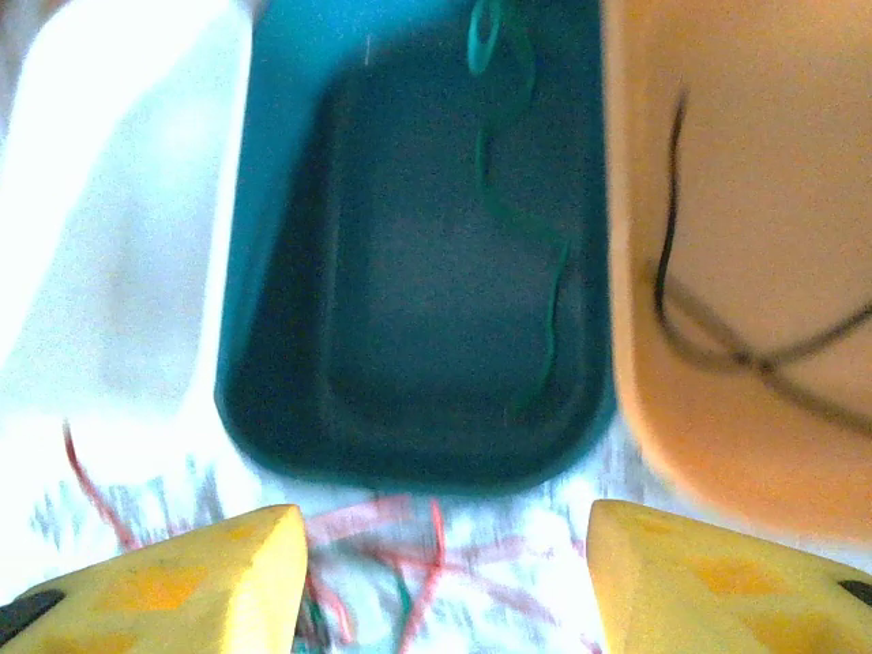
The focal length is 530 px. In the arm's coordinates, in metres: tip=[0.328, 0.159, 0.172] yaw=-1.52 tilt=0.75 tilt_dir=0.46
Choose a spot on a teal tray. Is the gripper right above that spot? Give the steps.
Teal tray: pixel (386, 307)
Going straight down, the gripper lands at: (537, 495)
Gap right in the picture ≈ -0.081 m
Gap up in the picture ≈ 0.087 m
Picture right, in the arm's axes = (cos(yaw), sin(yaw)) = (cos(-1.52), sin(-1.52)) = (0.051, -0.999)
Picture up, in the arm's axes = (-sin(yaw), cos(yaw)) = (0.999, 0.051)
Move = gap right × picture right + gap up × picture up = -0.081 × (0.051, -0.999) + 0.087 × (0.999, 0.051) = (0.083, 0.085) m
Goal = tip + move = (0.328, 0.159) + (0.083, 0.085) = (0.411, 0.244) m
Length of the move = √(0.083² + 0.085²) = 0.119 m
Lined up (within 0.02 m)? 0.119 ≥ 0.02, so no
